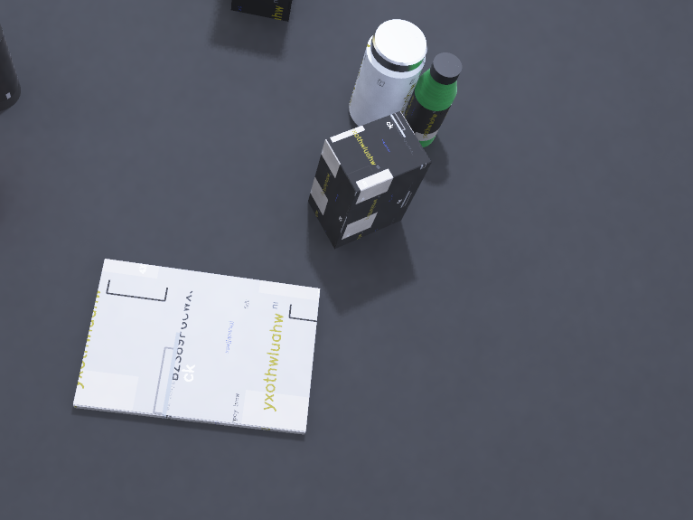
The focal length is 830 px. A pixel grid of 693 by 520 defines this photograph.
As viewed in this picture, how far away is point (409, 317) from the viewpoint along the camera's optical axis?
85.2 cm

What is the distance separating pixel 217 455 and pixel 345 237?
0.251 metres

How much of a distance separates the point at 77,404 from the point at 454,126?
1.677 ft

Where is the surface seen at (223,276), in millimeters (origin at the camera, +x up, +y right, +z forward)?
(-16, -123, 825)

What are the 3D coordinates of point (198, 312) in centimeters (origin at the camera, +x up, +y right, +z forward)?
(-5.1, -14.5, 80.6)

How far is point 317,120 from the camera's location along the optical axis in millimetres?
927

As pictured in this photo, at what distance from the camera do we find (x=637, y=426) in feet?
2.782

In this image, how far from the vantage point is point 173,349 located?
787 millimetres

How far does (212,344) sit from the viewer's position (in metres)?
0.796

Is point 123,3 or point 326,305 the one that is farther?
point 123,3

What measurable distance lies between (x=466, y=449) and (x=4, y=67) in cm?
59.1

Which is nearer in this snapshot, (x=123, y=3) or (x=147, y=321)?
(x=147, y=321)

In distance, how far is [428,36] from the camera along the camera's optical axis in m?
1.002

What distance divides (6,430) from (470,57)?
657 mm

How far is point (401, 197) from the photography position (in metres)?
0.828

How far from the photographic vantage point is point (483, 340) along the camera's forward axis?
857mm
